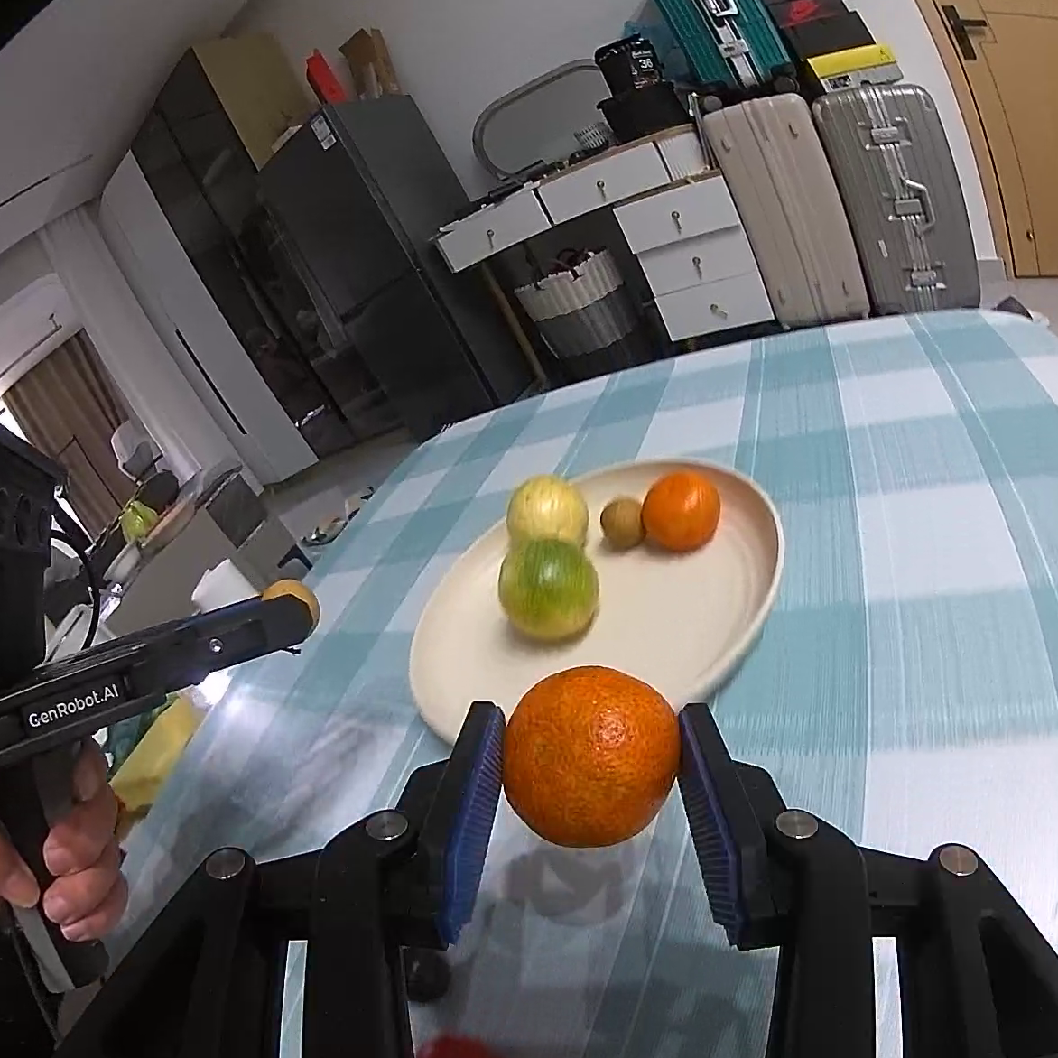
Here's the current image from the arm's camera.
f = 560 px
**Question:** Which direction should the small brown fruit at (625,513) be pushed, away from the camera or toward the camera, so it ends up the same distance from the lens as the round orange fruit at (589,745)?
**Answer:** Toward the camera

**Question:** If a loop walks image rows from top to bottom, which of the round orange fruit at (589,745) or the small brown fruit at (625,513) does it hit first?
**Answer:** The small brown fruit

